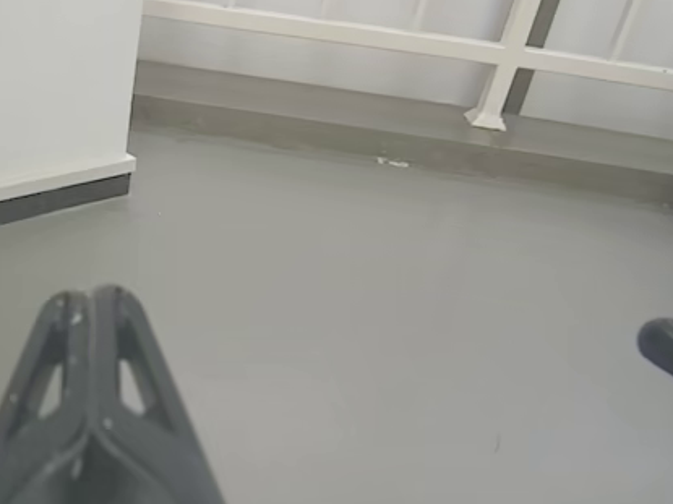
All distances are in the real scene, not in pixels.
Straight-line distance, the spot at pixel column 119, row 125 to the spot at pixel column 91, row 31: 0.18 m.
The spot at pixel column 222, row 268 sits 1.24 m from the camera.
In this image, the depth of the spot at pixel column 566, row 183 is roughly 1.87 m.
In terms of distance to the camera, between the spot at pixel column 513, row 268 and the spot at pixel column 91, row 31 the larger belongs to the spot at pixel column 513, row 268.
